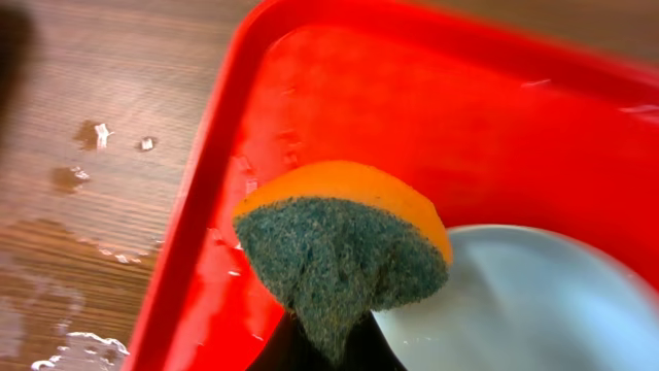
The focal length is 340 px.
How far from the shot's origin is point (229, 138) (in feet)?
0.564

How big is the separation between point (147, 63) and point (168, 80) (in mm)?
16

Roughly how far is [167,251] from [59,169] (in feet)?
0.263

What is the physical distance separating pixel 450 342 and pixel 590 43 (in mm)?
177

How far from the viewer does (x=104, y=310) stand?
0.167m

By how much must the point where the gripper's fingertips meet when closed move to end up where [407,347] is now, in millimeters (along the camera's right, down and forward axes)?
(37, 43, 62)

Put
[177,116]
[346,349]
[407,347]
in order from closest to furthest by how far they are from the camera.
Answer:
[346,349] → [407,347] → [177,116]

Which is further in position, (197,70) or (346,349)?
(197,70)

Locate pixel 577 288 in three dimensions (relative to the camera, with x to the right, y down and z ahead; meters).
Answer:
(0.120, 0.049, 0.161)

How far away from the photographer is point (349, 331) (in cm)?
6.6

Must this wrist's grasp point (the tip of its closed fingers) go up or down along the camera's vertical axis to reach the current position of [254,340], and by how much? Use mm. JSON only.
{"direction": "down", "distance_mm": 42}

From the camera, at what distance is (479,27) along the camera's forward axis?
170 mm

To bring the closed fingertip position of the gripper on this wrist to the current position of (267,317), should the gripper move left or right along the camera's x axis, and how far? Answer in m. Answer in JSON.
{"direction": "left", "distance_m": 0.030}

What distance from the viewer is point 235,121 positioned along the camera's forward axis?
173 millimetres

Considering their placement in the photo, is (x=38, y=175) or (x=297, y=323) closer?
(x=297, y=323)

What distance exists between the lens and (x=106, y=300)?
0.167 meters

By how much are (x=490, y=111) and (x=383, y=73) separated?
60 millimetres

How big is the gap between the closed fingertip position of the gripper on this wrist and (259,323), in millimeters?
84

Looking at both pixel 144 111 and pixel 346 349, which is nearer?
pixel 346 349

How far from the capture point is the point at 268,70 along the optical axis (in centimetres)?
17.8

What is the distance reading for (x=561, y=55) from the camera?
0.555 feet

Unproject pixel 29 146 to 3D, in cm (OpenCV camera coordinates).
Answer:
(-16.0, -2.1, 17.5)

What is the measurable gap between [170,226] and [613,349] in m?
0.218

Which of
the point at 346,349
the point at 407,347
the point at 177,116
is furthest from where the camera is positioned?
the point at 177,116

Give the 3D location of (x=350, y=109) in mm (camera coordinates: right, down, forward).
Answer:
(11, -41, 177)

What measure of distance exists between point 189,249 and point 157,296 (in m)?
0.025

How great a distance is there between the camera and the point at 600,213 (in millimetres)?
172
